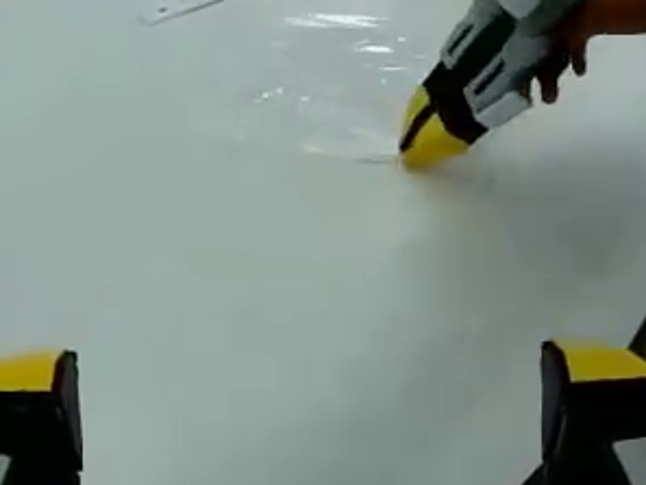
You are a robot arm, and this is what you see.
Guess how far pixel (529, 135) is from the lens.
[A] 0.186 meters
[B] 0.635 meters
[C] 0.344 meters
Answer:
C
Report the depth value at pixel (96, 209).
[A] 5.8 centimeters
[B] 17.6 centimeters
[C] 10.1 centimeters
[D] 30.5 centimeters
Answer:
D
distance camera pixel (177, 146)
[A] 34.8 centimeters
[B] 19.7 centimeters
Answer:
A
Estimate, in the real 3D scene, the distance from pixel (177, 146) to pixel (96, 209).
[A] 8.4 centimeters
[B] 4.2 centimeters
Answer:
A
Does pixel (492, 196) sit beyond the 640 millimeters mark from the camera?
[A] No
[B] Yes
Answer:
A
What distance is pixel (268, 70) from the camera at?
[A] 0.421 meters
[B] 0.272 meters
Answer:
A
